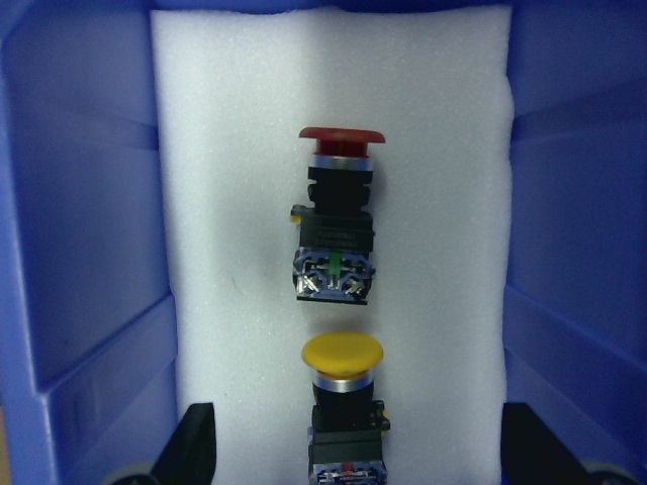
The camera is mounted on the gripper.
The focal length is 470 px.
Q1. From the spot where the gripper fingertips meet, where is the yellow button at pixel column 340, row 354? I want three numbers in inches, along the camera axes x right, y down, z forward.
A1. [-0.2, -0.2, 2.3]

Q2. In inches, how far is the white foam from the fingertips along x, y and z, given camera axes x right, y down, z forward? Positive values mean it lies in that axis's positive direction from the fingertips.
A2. [-2.0, -5.4, 2.5]

